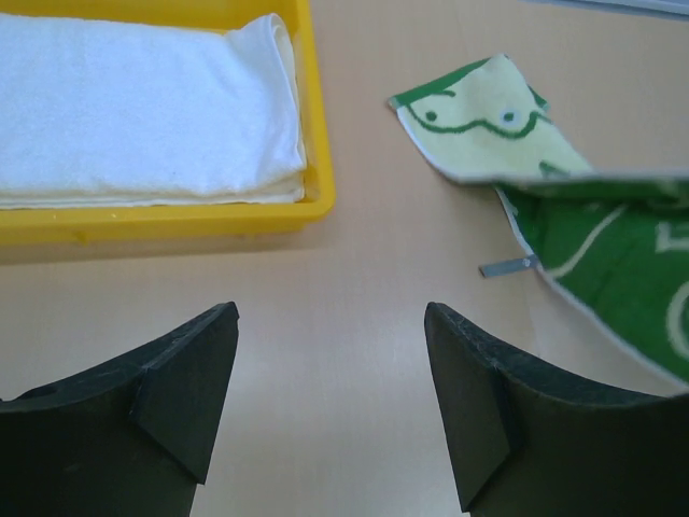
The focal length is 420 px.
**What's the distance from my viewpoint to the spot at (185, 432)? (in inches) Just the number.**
4.1

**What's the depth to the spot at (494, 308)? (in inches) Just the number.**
15.1

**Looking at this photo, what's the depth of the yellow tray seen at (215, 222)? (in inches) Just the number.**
11.9

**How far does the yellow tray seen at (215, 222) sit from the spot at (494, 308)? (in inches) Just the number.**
9.9

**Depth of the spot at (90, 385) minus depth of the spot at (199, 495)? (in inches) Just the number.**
-8.3

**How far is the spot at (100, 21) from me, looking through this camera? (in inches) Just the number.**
14.5

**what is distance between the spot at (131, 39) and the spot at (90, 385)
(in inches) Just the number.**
15.5

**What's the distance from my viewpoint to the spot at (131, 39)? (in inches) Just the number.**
14.5

